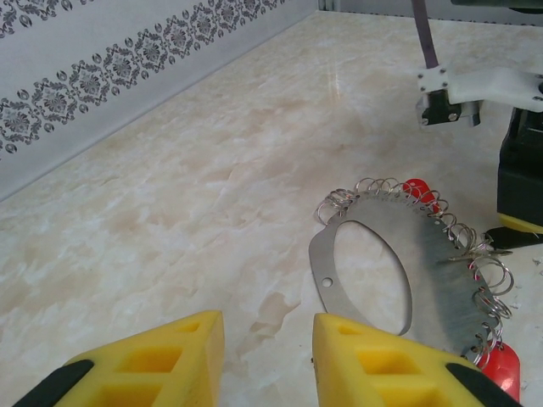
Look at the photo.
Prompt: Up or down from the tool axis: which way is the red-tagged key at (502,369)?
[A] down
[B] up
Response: A

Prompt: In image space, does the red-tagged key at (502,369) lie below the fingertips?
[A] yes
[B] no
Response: A

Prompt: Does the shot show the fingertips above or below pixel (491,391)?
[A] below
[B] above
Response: B

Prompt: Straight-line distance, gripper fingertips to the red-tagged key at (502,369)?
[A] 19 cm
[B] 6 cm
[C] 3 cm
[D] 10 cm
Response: A

